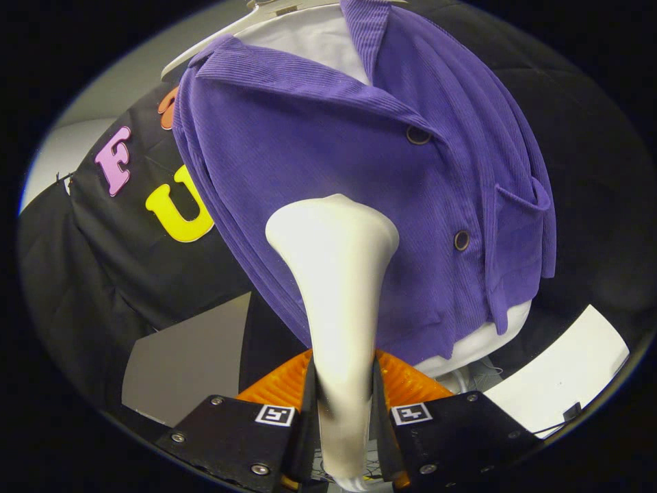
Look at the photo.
Estimate depth: point [253, 124]. (in mm) Answer in a sentence. Answer: The depth is 171 millimeters.
Estimate depth: the white garment steamer at [335, 287]. (in mm) Answer in a sentence. Answer: The depth is 118 millimeters.
Estimate depth: the purple corduroy jacket at [321, 143]. (in mm) Answer in a sentence. Answer: The depth is 180 millimeters.
Estimate depth: point [177, 224]. (in mm) Answer in a sentence. Answer: The depth is 736 millimeters.
Estimate depth: point [381, 143]. (in mm) Answer in a sentence. Answer: The depth is 176 millimeters.
Estimate depth: point [158, 190]. (in mm) Answer in a sentence. Answer: The depth is 672 millimeters.
